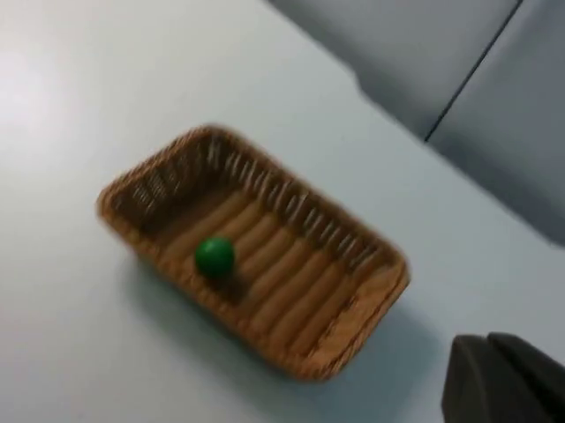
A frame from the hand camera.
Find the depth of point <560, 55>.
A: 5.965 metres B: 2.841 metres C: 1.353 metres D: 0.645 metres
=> D
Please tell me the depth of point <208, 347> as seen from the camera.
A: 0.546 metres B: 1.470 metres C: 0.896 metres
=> A
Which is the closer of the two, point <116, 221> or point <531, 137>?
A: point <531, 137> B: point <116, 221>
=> B
